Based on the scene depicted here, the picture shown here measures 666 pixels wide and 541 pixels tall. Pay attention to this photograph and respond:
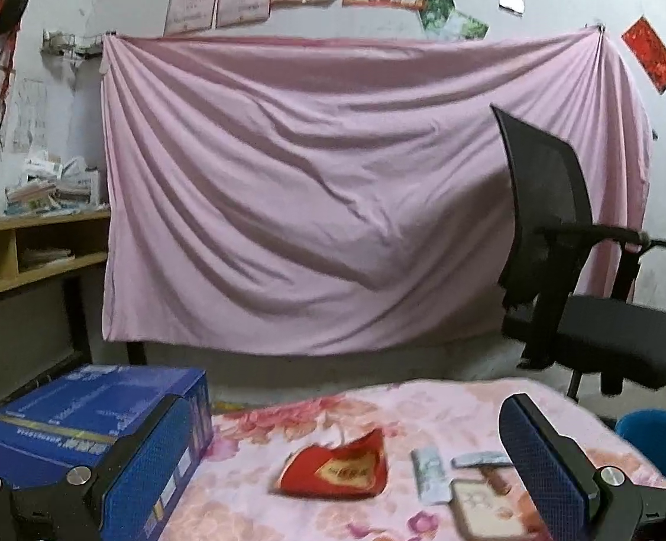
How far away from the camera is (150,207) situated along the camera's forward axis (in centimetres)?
103.4

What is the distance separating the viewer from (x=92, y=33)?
1.02m

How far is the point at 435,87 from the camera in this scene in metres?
1.02

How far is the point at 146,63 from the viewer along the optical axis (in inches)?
38.67

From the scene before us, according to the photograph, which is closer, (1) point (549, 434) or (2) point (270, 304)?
(1) point (549, 434)

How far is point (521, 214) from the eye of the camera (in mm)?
685

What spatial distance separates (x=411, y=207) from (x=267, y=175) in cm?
44.0

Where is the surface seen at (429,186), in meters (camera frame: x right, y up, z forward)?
(0.291, 0.259, 1.066)

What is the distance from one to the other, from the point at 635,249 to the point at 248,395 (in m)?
1.38

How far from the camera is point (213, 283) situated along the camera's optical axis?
107.8 cm

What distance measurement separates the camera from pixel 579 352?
0.56 m

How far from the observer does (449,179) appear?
1062 mm

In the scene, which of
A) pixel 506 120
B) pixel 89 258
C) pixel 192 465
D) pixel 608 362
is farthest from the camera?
pixel 89 258

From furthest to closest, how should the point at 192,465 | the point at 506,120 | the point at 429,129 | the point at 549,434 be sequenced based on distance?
the point at 429,129 → the point at 506,120 → the point at 192,465 → the point at 549,434

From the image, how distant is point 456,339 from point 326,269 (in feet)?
1.62

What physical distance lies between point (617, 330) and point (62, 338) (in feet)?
5.76

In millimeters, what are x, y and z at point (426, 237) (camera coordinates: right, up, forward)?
(281, 100, 1076)

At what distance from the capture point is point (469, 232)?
1079 millimetres

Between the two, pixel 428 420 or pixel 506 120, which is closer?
pixel 428 420

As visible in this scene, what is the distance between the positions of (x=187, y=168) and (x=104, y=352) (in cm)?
80.6

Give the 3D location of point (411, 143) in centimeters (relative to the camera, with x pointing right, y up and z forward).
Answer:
(24.0, 39.4, 105.5)

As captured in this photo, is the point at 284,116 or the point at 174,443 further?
the point at 284,116

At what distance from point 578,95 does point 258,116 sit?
1.14 m
